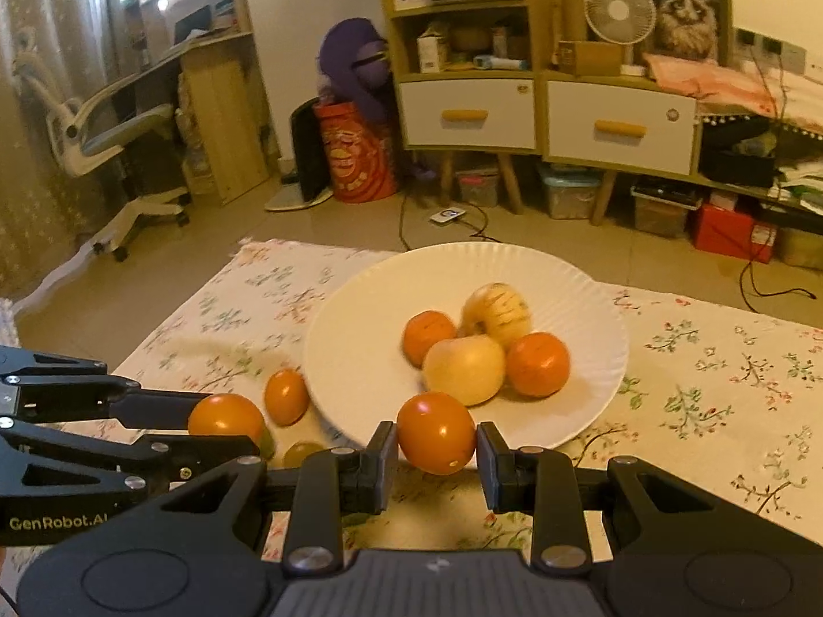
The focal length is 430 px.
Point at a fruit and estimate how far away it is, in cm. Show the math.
Pixel: (434, 424)
Opposite edges: (433, 391), (439, 475)
Span in pixels = sqrt((439 - 433)**2 + (475 - 391)**2) = 84 px
Physical span ~ 3.0 cm
Distance = focal length * physical span / span in pixels = 430 * 3.0 / 84 = 15.4 cm
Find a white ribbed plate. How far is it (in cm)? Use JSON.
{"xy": [358, 372], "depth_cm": 27.7}
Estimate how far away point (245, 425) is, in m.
0.165
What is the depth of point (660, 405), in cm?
24.8
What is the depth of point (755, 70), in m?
0.727
